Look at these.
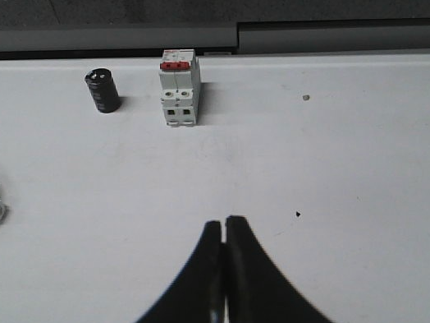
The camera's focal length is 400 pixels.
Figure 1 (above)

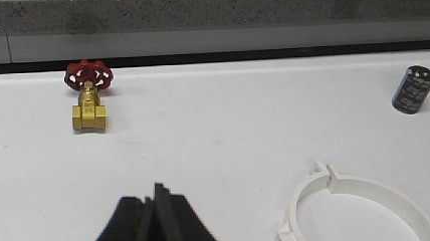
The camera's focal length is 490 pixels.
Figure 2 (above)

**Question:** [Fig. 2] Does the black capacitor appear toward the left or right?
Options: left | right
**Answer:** right

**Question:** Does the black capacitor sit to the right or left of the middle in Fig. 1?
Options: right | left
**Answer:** left

